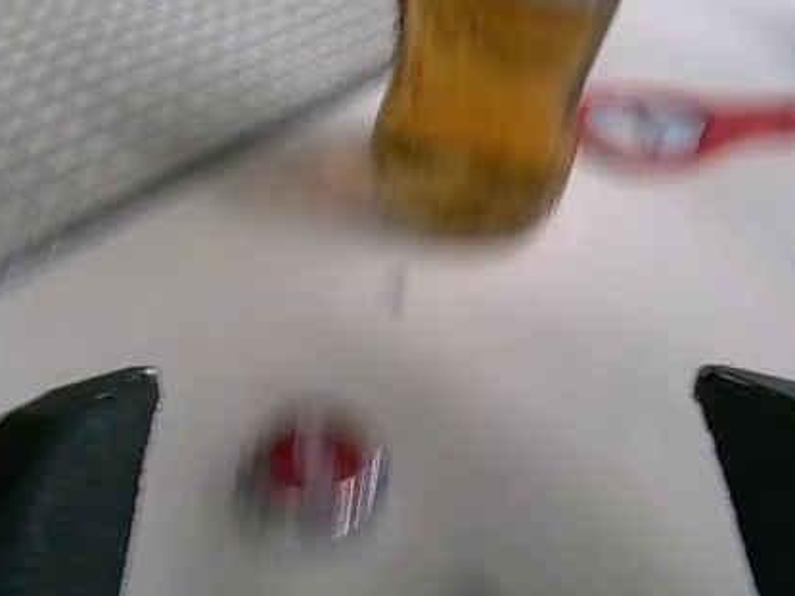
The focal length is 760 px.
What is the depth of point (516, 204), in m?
0.20
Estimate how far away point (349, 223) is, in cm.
19.5
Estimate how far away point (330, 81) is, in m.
0.24
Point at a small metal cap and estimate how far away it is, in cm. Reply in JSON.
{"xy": [313, 480], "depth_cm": 14.0}
